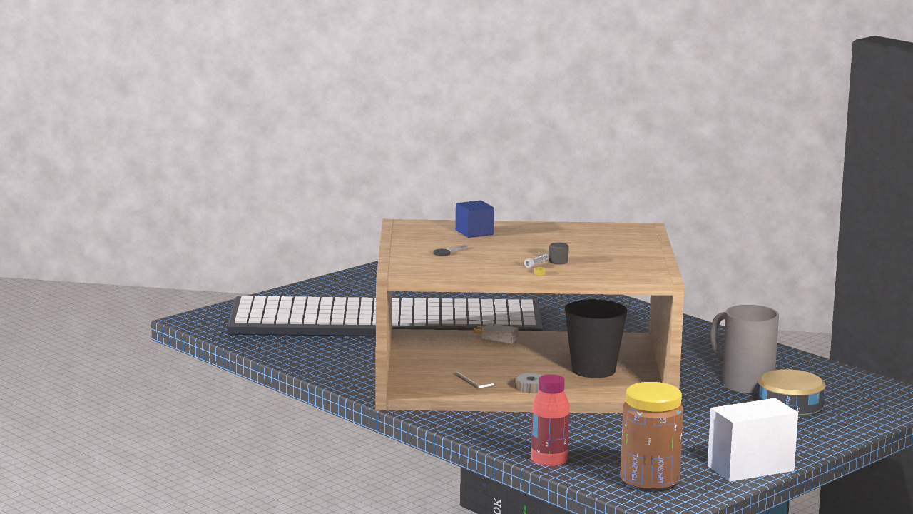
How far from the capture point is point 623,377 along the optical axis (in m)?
2.793

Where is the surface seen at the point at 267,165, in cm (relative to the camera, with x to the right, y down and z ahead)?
(-49.2, -23.8, 560.3)

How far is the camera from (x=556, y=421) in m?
2.525

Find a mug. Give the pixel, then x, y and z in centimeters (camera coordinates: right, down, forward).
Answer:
(746, 345), at (37.2, 11.3, 276.6)

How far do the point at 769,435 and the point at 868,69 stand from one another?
5.574 feet

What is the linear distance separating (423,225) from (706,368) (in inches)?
16.63

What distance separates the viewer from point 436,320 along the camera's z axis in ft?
9.794

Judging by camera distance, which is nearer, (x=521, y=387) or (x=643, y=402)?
(x=643, y=402)

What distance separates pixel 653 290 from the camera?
266.0 centimetres

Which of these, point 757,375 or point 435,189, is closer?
point 757,375

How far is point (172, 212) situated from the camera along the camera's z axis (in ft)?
18.647

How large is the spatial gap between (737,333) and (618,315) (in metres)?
0.157

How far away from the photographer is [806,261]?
5.443 metres

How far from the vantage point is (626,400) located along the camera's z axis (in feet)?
8.094

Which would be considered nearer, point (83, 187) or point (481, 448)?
point (481, 448)

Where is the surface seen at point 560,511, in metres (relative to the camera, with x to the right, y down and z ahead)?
(0.202, 0.495, 4.199)

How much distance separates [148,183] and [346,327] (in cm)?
280.1

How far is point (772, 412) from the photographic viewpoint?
251.5 cm

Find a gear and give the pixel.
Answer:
(528, 383)
